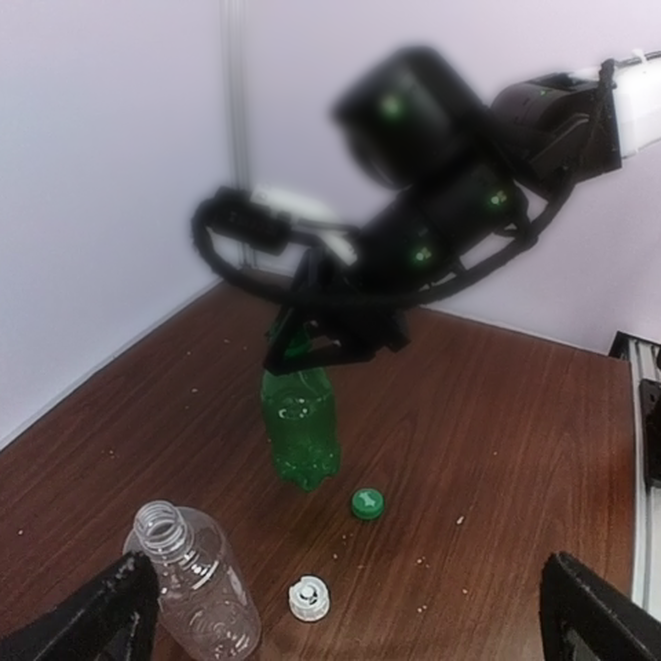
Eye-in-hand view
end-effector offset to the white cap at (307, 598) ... 3.1cm to the left, then 23.2cm down, then 15.4cm forward
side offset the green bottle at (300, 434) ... 3.8cm to the left
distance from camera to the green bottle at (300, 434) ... 36.7cm
